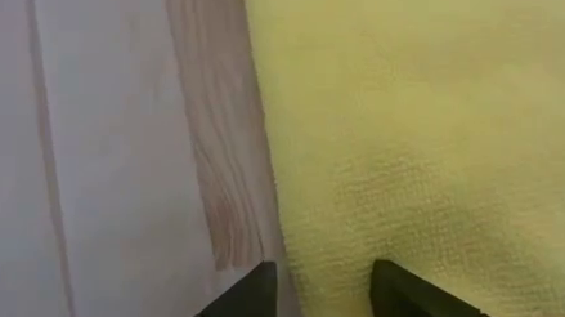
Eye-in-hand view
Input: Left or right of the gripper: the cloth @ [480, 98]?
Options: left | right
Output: right
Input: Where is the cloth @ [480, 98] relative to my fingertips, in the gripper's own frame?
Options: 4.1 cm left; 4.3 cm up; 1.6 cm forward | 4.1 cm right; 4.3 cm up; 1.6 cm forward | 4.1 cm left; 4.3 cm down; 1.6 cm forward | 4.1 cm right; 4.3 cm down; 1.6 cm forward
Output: 4.1 cm right; 4.3 cm up; 1.6 cm forward
